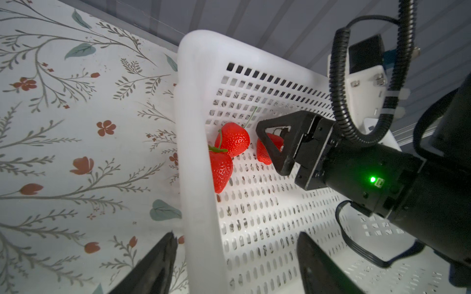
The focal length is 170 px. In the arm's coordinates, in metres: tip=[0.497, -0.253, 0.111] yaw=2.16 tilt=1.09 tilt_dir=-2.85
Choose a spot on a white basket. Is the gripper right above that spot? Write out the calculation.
White basket: pixel (242, 229)
Where the gripper would land: (190, 245)
Gap right in the image ≈ 0.058 m
Gap up in the image ≈ 0.017 m
Image right, in the arm's axes = (cos(yaw), sin(yaw)) = (cos(2.16), sin(2.16)) = (-0.556, 0.831)
Image up, in the arm's axes = (-sin(yaw), cos(yaw)) = (-0.831, -0.556)
Move = gap right × image right + gap up × image up = 0.058 × (-0.556, 0.831) + 0.017 × (-0.831, -0.556) = (-0.046, 0.039) m
Goal = tip + move = (0.497, -0.253) + (-0.046, 0.039) = (0.451, -0.214) m
Distance to move = √((-0.046)² + 0.039²) = 0.060 m
Lined up (within 0.02 m)? 0.060 ≥ 0.02, so no
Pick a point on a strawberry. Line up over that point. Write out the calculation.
Strawberry: pixel (236, 139)
Where the gripper would land: (190, 245)
Gap right in the image ≈ 0.023 m
Gap up in the image ≈ 0.096 m
Image right, in the arm's axes = (cos(yaw), sin(yaw)) = (cos(2.16), sin(2.16)) = (-0.556, 0.831)
Image up, in the arm's axes = (-sin(yaw), cos(yaw)) = (-0.831, -0.556)
Move = gap right × image right + gap up × image up = 0.023 × (-0.556, 0.831) + 0.096 × (-0.831, -0.556) = (-0.093, -0.034) m
Goal = tip + move = (0.497, -0.253) + (-0.093, -0.034) = (0.404, -0.287) m
Distance to move = √((-0.093)² + (-0.034)²) = 0.099 m
Lined up before moving (within 0.02 m)? 0.099 ≥ 0.02, so no
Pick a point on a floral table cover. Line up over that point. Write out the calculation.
Floral table cover: pixel (90, 198)
Where the gripper would land: (190, 245)
Gap right in the image ≈ -0.091 m
Gap up in the image ≈ 0.032 m
Image right, in the arm's axes = (cos(yaw), sin(yaw)) = (cos(2.16), sin(2.16)) = (-0.556, 0.831)
Image up, in the arm's axes = (-sin(yaw), cos(yaw)) = (-0.831, -0.556)
Move = gap right × image right + gap up × image up = -0.091 × (-0.556, 0.831) + 0.032 × (-0.831, -0.556) = (0.024, -0.093) m
Goal = tip + move = (0.497, -0.253) + (0.024, -0.093) = (0.521, -0.346) m
Distance to move = √(0.024² + (-0.093)²) = 0.096 m
Lined up before moving (within 0.02 m)? 0.096 ≥ 0.02, so no
